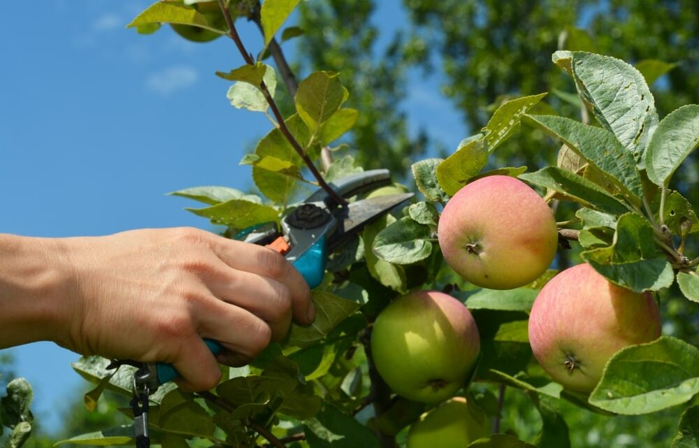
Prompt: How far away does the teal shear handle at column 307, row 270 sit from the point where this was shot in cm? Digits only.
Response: 76.9

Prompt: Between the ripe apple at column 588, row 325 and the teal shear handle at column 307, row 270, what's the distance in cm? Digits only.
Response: 21.9

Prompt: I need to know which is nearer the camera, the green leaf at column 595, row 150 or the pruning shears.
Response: green leaf

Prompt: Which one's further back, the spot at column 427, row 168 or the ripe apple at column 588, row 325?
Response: spot at column 427, row 168

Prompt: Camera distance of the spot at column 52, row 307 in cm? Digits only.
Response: 66.9

